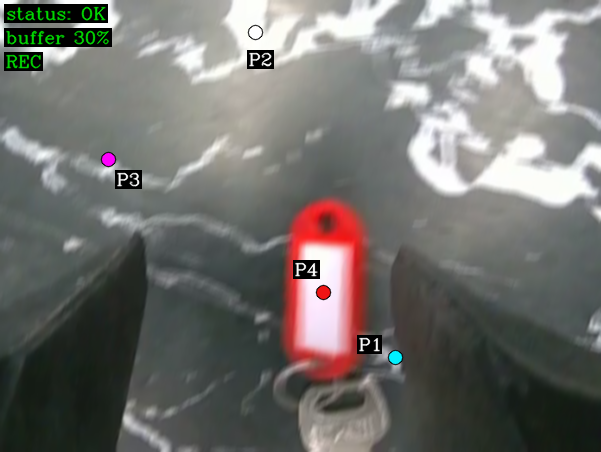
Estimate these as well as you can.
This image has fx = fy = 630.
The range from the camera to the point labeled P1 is 0.185 metres.
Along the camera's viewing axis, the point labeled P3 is 0.176 metres out.
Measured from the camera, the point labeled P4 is 0.174 metres away.
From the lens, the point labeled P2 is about 0.172 metres away.
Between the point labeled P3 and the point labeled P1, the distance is 0.100 metres.
